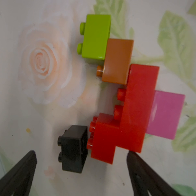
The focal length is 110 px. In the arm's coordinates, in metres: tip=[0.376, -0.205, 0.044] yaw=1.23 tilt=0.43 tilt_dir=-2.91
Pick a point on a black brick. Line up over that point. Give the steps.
Black brick: at (74, 149)
Going straight down, the gripper lands at: (85, 148)
Gap right in the picture: about -0.009 m
Gap up in the picture: about 0.000 m
Picture right, in the arm's axes = (cos(yaw), sin(yaw)) = (cos(1.23), sin(1.23)) = (0.334, 0.942)
Picture up, in the arm's axes = (-sin(yaw), cos(yaw)) = (-0.942, 0.334)
Move = gap right * picture right + gap up * picture up = -0.009 * (0.334, 0.942) + 0.000 * (-0.942, 0.334) = (-0.003, -0.008) m
Target = tip + move = (0.376, -0.205) + (-0.003, -0.008) = (0.373, -0.213) m
Length of the move = sqrt((-0.003)^2 + (-0.008)^2) = 0.009 m
Lined up before moving (within 0.02 m)? 0.009 < 0.02, so yes
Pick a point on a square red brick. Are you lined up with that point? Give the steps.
Square red brick: at (104, 144)
Going straight down, the gripper lands at: (85, 148)
Gap right in the picture: about 0.019 m
Gap up in the picture: about 0.008 m
Picture right, in the arm's axes = (cos(yaw), sin(yaw)) = (cos(1.23), sin(1.23)) = (0.334, 0.942)
Picture up, in the arm's axes = (-sin(yaw), cos(yaw)) = (-0.942, 0.334)
Move = gap right * picture right + gap up * picture up = 0.019 * (0.334, 0.942) + 0.008 * (-0.942, 0.334) = (-0.001, 0.021) m
Target = tip + move = (0.376, -0.205) + (-0.001, 0.021) = (0.375, -0.184) m
Length of the move = sqrt((-0.001)^2 + 0.021^2) = 0.021 m
Lined up (within 0.02 m)? 0.021 >= 0.02, so no
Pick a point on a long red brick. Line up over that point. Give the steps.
Long red brick: at (139, 104)
Going straight down, the gripper lands at: (85, 148)
Gap right in the picture: about 0.045 m
Gap up in the picture: about 0.043 m
Picture right, in the arm's axes = (cos(yaw), sin(yaw)) = (cos(1.23), sin(1.23)) = (0.334, 0.942)
Picture up, in the arm's axes = (-sin(yaw), cos(yaw)) = (-0.942, 0.334)
Move = gap right * picture right + gap up * picture up = 0.045 * (0.334, 0.942) + 0.043 * (-0.942, 0.334) = (-0.025, 0.057) m
Target = tip + move = (0.376, -0.205) + (-0.025, 0.057) = (0.351, -0.148) m
Length of the move = sqrt((-0.025)^2 + 0.057^2) = 0.062 m
Lined up before moving (within 0.02 m)? 0.062 >= 0.02, so no
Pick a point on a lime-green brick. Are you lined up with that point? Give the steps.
Lime-green brick: at (96, 36)
Going straight down, the gripper lands at: (85, 148)
Gap right in the picture: about 0.011 m
Gap up in the picture: about 0.096 m
Picture right, in the arm's axes = (cos(yaw), sin(yaw)) = (cos(1.23), sin(1.23)) = (0.334, 0.942)
Picture up, in the arm's axes = (-sin(yaw), cos(yaw)) = (-0.942, 0.334)
Move = gap right * picture right + gap up * picture up = 0.011 * (0.334, 0.942) + 0.096 * (-0.942, 0.334) = (-0.087, 0.042) m
Target = tip + move = (0.376, -0.205) + (-0.087, 0.042) = (0.289, -0.163) m
Length of the move = sqrt((-0.087)^2 + 0.042^2) = 0.097 m
Lined up (within 0.02 m)? 0.097 >= 0.02, so no
